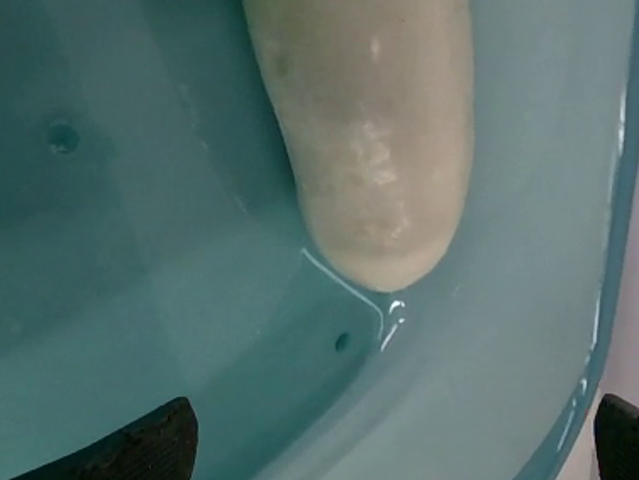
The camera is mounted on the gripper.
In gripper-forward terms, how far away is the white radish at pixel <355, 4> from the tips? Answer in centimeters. Around 7.8 centimeters.
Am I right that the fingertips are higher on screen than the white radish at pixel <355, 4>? No.
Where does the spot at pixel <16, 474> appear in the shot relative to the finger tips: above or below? Below.
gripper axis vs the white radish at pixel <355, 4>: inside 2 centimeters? No.
